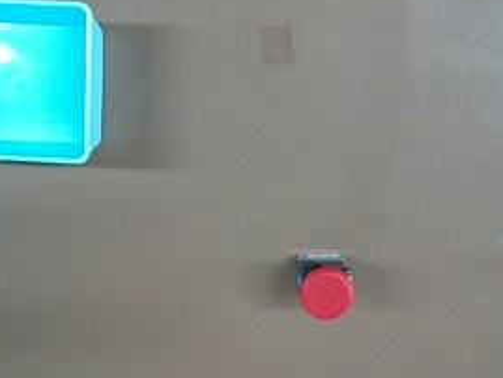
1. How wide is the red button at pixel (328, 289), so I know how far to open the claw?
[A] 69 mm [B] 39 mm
B
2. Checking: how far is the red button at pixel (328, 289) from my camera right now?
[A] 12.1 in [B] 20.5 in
B
